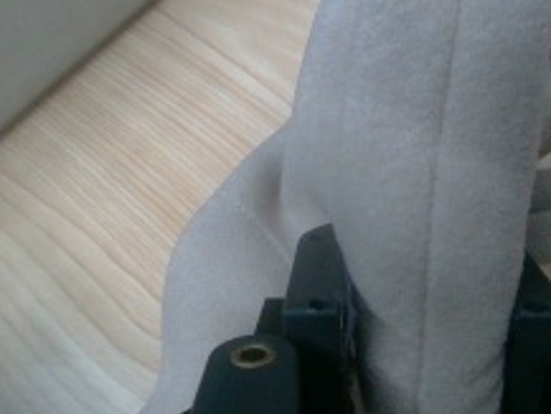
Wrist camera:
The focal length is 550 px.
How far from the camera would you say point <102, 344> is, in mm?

About 178 mm.

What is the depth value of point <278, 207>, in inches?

About 5 in.

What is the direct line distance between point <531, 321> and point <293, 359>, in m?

About 0.03 m.

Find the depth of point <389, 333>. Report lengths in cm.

About 8 cm.

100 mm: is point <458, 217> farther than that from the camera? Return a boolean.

False

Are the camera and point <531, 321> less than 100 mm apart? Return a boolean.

True

